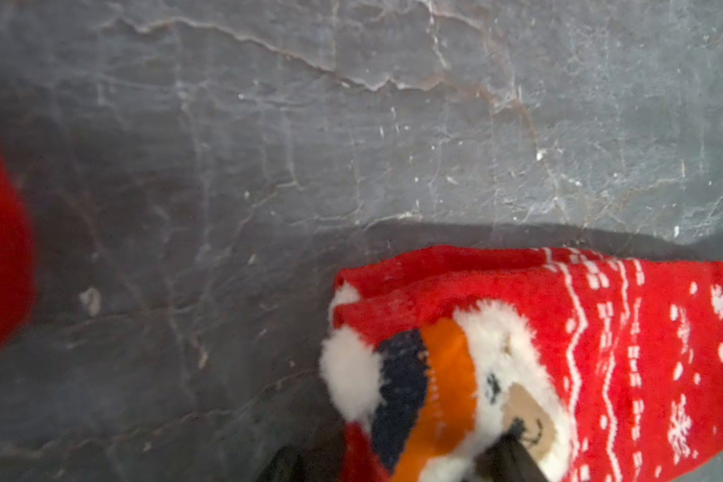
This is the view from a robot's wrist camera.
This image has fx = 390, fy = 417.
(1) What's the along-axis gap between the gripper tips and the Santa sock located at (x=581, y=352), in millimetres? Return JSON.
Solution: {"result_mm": 24}
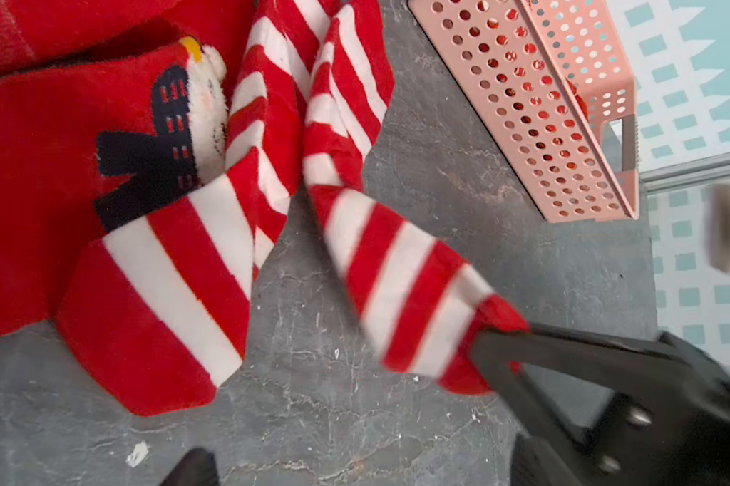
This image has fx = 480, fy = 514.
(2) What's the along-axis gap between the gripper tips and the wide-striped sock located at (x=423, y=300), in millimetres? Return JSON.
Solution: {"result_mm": 117}
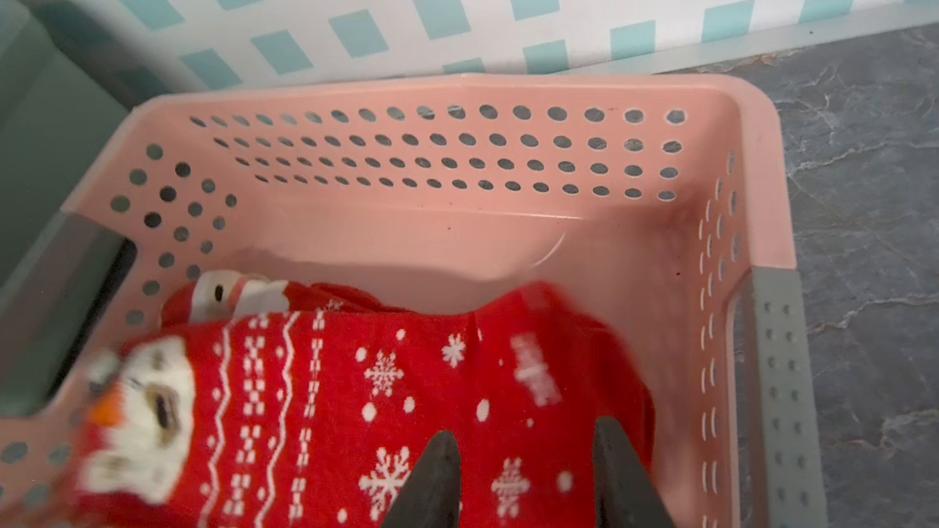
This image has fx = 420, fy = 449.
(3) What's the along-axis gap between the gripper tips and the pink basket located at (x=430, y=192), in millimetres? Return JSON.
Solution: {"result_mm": 162}
